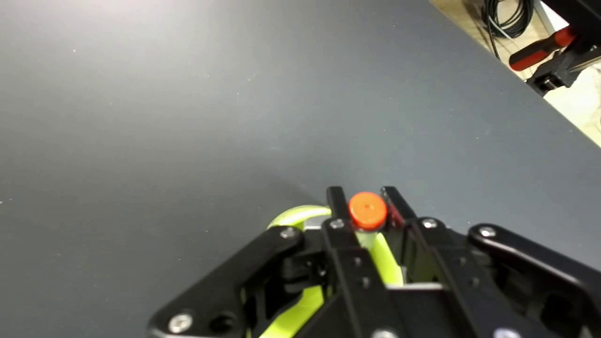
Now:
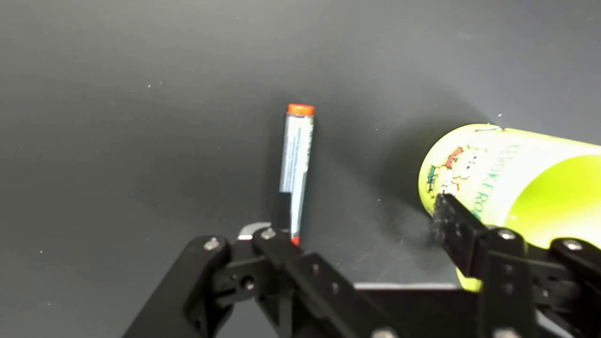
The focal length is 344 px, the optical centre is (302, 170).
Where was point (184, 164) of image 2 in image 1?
[24, 270]
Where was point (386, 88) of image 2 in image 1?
[209, 193]
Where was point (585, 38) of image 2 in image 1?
[381, 143]
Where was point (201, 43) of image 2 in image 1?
[47, 164]
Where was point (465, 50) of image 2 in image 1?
[276, 158]
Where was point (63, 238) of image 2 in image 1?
out of view
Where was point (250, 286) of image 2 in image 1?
on the gripper
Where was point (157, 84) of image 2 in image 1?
[6, 199]
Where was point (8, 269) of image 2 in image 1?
out of view
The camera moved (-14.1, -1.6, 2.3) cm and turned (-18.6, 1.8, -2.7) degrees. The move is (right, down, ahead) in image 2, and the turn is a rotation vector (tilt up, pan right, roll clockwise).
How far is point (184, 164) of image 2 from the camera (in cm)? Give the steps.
In image 1: (24, 270)
Lens distortion: small
With the camera's turn undone = (24, 270) rotated by (18.6, -1.8, 2.7) degrees = (14, 144)
Parallax in x = 14 − 184 = -170 px
Pixels from centre = 14 − 302 = -288 px
Depth = (focal length × move right − pixels from centre × move ahead) ÷ parallax = (344 × (-14.1) − (-288) × 2.3) ÷ (-170) = (-4850.4 − (-662.4)) ÷ (-170) = -4188 ÷ (-170) = 24.6 cm
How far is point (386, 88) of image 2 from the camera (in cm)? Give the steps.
In image 1: (209, 193)
Lens distortion: small
With the camera's turn undone = (209, 193) rotated by (18.6, -1.8, 2.7) degrees = (196, 74)
Parallax in x = 196 − 386 = -190 px
Pixels from centre = 196 − 302 = -106 px
Depth = (focal length × move right − pixels from centre × move ahead) ÷ parallax = (344 × (-14.1) − (-106) × 2.3) ÷ (-190) = (-4850.4 − (-243.8)) ÷ (-190) = -4606.6 ÷ (-190) = 24.2 cm
